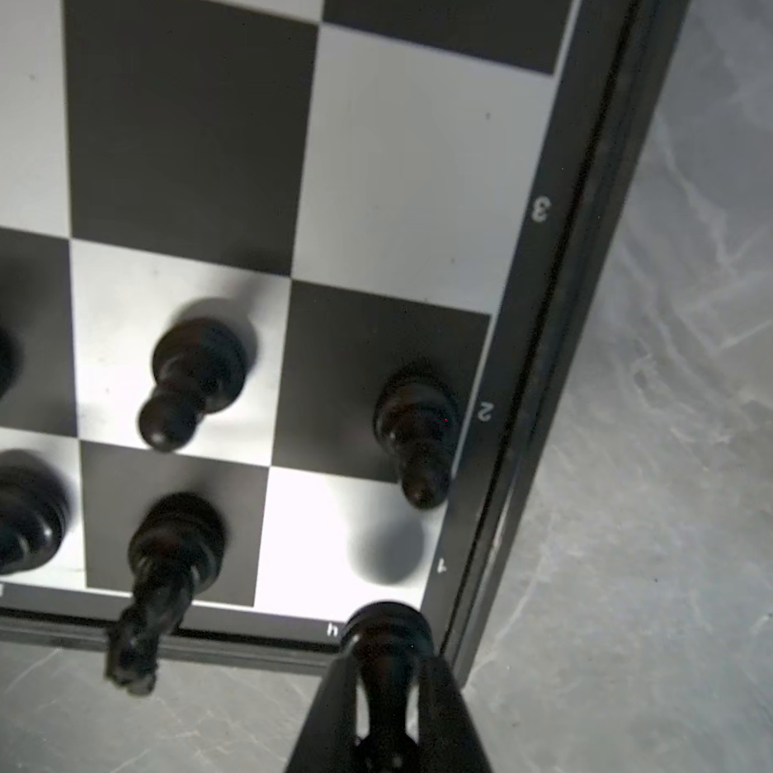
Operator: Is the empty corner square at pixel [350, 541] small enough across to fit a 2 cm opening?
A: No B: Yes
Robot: A
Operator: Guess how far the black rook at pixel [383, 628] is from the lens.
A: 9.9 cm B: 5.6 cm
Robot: A
